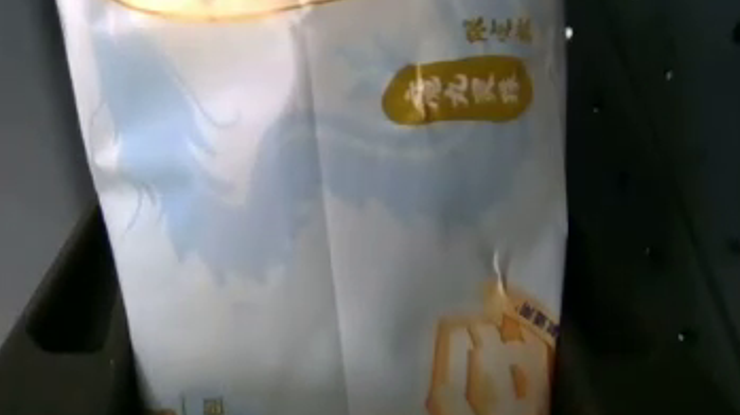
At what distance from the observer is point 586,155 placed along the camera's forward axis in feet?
0.803

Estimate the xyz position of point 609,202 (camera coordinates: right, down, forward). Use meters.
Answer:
(0.074, -0.002, 0.241)

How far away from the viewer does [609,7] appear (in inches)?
9.11

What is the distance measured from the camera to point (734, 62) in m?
0.205

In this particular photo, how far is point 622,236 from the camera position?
237 millimetres

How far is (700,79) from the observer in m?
0.213

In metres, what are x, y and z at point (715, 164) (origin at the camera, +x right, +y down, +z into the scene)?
(0.093, -0.012, 0.213)

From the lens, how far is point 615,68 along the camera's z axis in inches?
9.16

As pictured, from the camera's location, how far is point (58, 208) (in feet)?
0.583

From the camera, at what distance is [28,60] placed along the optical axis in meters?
0.186

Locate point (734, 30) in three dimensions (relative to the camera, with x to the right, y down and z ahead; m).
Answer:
(0.096, -0.048, 0.206)

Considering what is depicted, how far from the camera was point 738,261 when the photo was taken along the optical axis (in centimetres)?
21.1
